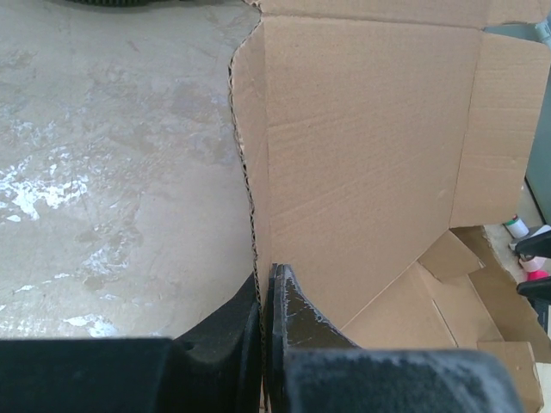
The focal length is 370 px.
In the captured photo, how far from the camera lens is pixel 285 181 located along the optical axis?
161mm

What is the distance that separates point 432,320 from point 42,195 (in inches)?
15.11

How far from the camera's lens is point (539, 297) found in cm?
31.9

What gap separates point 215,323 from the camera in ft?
0.302

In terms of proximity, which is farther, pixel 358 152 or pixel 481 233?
pixel 481 233

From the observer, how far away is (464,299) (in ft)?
1.350

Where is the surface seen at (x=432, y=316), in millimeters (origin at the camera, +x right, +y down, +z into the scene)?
(170, 118, 388)

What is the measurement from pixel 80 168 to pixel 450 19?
29.8 centimetres

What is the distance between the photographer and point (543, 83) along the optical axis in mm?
286

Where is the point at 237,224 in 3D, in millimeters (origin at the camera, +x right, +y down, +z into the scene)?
(-35, 16, 344)

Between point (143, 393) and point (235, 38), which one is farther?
point (235, 38)

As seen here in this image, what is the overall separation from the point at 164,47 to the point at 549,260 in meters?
0.556

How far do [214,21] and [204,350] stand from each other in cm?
39.7

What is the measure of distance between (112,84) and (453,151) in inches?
11.92

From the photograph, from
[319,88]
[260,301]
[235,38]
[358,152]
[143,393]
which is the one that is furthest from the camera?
[235,38]

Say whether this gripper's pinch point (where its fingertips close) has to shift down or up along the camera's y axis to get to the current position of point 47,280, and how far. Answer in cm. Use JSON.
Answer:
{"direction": "down", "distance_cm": 2.9}

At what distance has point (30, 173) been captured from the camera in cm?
29.5

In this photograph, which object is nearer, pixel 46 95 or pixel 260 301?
pixel 260 301

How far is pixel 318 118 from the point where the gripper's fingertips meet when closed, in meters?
0.072

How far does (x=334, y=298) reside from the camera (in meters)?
0.218

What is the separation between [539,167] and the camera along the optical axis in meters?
0.488

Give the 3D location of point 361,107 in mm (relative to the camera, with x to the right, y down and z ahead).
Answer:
(45, -52, 192)

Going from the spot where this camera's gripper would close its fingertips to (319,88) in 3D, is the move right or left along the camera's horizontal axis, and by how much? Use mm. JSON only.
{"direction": "right", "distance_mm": 20}

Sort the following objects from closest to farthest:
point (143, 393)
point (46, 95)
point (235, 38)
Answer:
1. point (143, 393)
2. point (46, 95)
3. point (235, 38)

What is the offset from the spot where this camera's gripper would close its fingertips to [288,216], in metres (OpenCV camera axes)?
(0.007, -0.021, 0.020)

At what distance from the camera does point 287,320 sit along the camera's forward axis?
0.304 feet

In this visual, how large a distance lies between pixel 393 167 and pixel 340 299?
0.091 m
